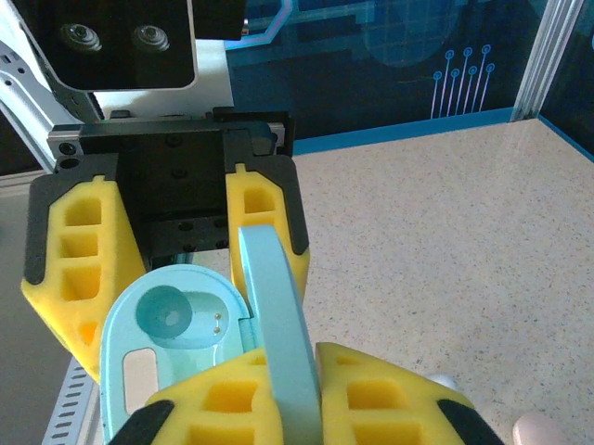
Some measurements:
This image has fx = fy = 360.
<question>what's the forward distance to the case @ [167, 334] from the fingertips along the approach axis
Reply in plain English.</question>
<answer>1.0 cm from the fingertips.</answer>
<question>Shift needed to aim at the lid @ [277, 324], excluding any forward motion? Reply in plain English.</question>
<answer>Shift it 0.5 cm to the left and 2.5 cm up.</answer>
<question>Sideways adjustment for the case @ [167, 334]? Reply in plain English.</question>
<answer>About 3.8 cm to the left, I think.</answer>
